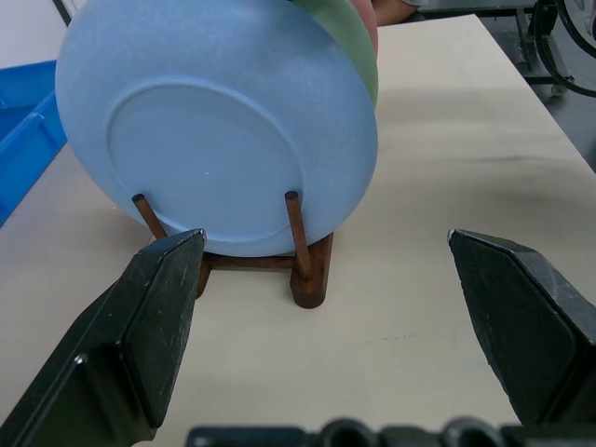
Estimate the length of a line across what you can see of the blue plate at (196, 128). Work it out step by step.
Actual size ≈ 17.6 cm
Endpoints: (64, 128), (375, 128)
Apparent size = 375 − 64 = 311 px
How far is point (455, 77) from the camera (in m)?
0.466
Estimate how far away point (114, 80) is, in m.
0.178
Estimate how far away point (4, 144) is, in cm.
39.6
